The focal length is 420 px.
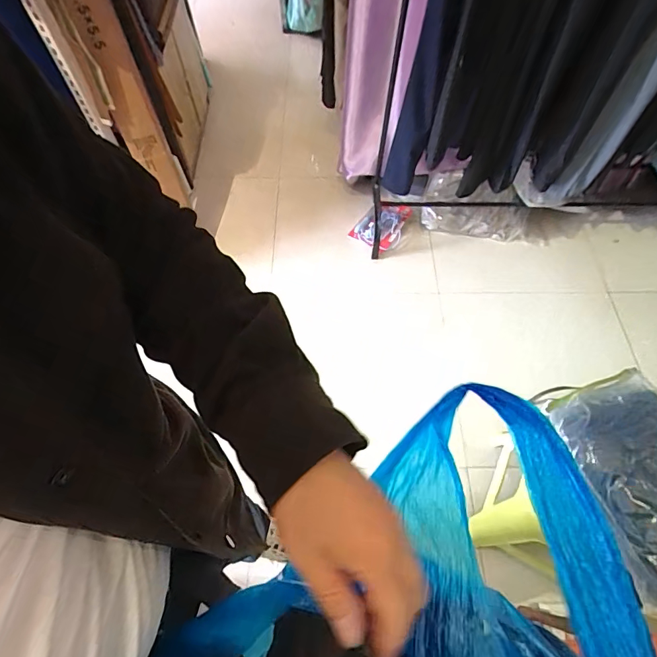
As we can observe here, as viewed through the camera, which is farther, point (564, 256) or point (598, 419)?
point (564, 256)

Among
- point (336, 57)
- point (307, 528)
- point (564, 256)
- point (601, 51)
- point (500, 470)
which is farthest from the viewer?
point (336, 57)

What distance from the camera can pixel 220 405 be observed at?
27.6 cm

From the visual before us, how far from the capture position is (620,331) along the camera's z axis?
1.36m

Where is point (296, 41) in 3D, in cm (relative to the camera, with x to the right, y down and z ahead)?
(-16.7, -148.9, 218.8)

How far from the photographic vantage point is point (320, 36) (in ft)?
6.48

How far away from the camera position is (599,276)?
55.19 inches

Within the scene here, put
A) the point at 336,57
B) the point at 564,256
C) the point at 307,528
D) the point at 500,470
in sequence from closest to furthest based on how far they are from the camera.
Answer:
1. the point at 307,528
2. the point at 500,470
3. the point at 564,256
4. the point at 336,57

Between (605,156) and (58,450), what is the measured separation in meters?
1.39

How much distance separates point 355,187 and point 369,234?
10.22 inches

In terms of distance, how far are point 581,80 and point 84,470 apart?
1.30 meters

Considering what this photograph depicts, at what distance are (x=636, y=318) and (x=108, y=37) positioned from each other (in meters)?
1.74

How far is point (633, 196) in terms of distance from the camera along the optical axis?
52.87 inches

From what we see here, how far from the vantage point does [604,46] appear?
3.037ft

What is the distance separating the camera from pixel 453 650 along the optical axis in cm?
26.0

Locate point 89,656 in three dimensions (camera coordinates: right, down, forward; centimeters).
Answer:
(-13.0, 17.9, 23.0)

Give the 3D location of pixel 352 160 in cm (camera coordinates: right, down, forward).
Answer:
(8.5, -59.0, 147.7)

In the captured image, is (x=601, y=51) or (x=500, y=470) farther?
(x=500, y=470)

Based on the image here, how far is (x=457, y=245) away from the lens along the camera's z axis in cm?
156.1

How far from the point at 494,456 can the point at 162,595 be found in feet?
3.46

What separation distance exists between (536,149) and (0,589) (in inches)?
57.36

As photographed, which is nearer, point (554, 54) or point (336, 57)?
point (554, 54)

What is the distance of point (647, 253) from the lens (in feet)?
4.64
